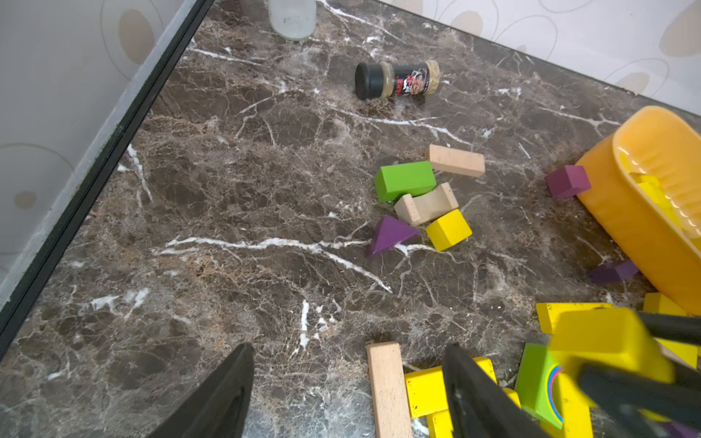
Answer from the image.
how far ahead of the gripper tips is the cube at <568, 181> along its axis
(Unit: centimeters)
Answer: 23.6 centimeters
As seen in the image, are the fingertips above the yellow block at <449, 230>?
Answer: no
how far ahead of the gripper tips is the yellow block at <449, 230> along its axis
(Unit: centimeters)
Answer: 16.4 centimeters
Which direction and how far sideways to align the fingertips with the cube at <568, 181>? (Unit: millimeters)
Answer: 281 millimeters to the right
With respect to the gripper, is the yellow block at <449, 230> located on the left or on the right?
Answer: right
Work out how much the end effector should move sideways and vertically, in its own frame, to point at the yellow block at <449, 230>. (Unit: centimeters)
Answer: 10.7 centimeters to the right, 4.1 centimeters down
